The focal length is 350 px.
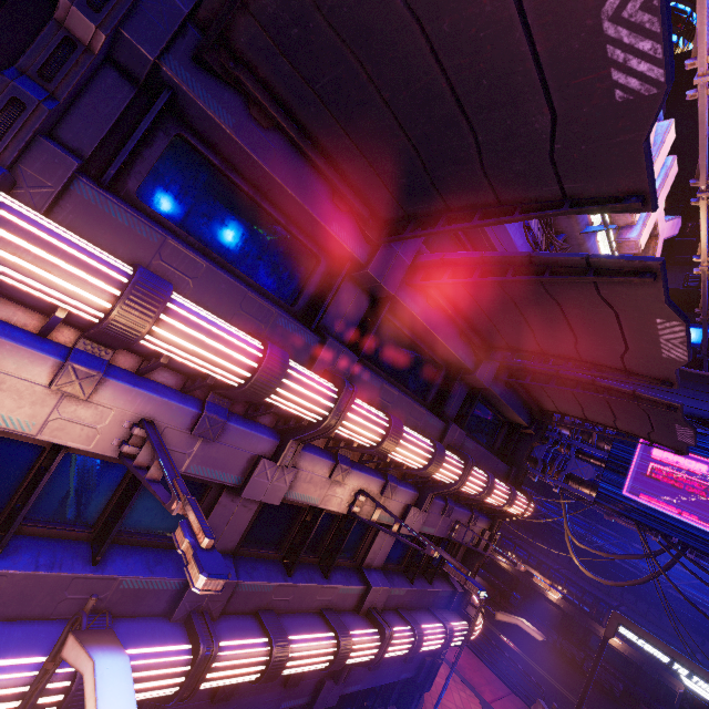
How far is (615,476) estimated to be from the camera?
15797 millimetres

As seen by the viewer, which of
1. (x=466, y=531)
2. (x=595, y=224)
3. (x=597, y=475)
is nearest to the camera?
(x=595, y=224)

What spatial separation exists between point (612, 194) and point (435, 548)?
6.09 m

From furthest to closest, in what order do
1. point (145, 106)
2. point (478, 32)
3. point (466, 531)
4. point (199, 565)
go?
point (466, 531)
point (145, 106)
point (478, 32)
point (199, 565)

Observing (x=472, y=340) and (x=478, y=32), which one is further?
(x=472, y=340)

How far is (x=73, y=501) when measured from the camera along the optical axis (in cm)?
537

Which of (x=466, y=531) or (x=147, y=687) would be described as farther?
(x=466, y=531)

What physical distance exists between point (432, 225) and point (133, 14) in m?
4.65

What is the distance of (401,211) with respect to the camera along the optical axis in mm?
6129

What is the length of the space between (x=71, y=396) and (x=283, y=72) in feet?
16.2

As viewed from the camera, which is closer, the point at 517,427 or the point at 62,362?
the point at 62,362

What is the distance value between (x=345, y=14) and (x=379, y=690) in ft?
52.2

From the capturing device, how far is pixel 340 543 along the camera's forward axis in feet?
30.5

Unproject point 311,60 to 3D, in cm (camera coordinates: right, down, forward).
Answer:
(-51, -352, 425)

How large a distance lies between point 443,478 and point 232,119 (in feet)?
28.1

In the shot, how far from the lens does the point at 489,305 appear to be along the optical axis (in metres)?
7.78

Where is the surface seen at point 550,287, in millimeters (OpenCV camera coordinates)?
(3383, -1159, 6133)

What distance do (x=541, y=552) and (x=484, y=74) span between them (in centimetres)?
4253

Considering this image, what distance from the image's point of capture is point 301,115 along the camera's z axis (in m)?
5.08

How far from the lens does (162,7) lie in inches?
161

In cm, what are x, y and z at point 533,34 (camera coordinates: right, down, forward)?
(148, -265, 294)

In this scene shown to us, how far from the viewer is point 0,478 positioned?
15.7 feet

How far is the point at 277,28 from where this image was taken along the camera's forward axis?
4066 mm
